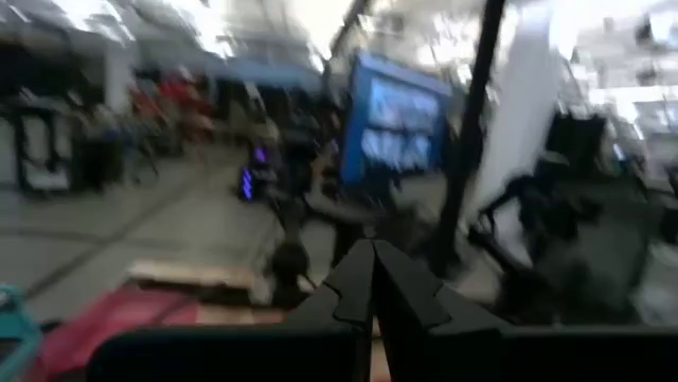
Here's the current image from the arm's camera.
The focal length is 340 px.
[request] Give the depth of the point at (x=428, y=280) relative to the camera. Use millimetres. No need to be exact.
[reply] 76
[request] i need the depth for the point at (x=38, y=288)
Use millimetres. No need to be exact.
[reply] 1723
[request] For this image, is the point at (x=269, y=316) less than 2000 millimeters away from the camera?
[reply] yes
[request] For this image, determine the depth of the point at (x=249, y=283). Use millimetres. No need to be exact.
[reply] 807
[request] Can you tell me whether the point at (x=367, y=299) or the point at (x=104, y=73) is closer to the camera?
[reply] point at (x=367, y=299)
[request] Depth estimate for the point at (x=284, y=18), please. Use millimetres. No need to be exact.
[reply] 3836
[request] What distance is there between the point at (x=367, y=299) and the point at (x=104, y=73) in millimetres? No need to be exact.
[reply] 4364
